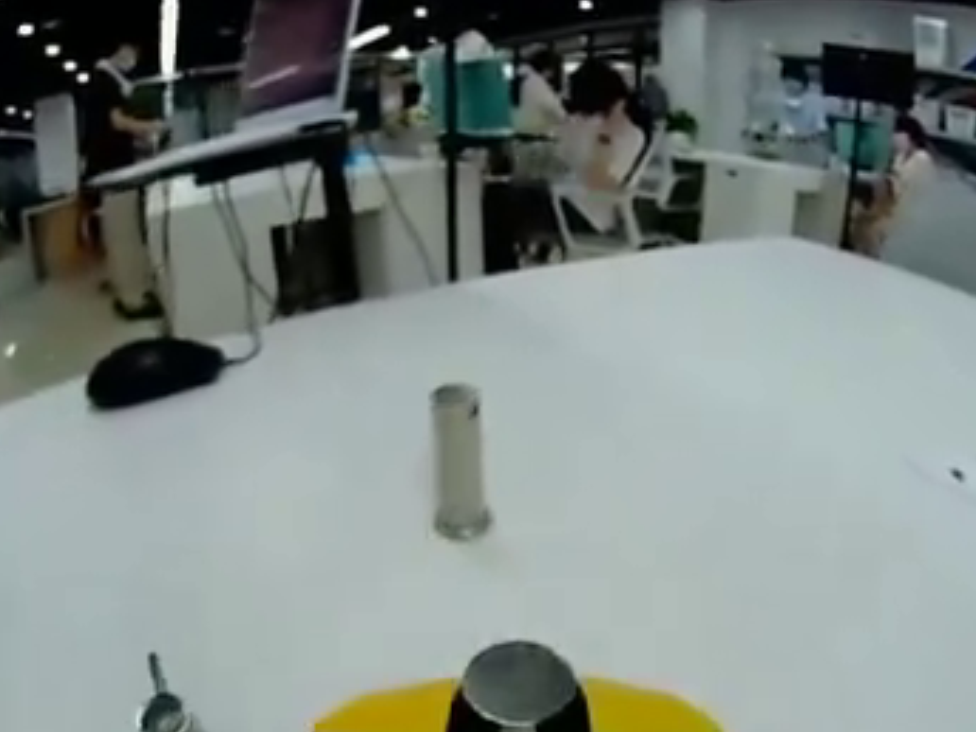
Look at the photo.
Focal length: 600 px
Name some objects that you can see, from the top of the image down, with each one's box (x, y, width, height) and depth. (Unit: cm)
white office chair: [550, 131, 137, 127], 224.2 cm
black computer mouse: [85, 338, 142, 73], 36.9 cm

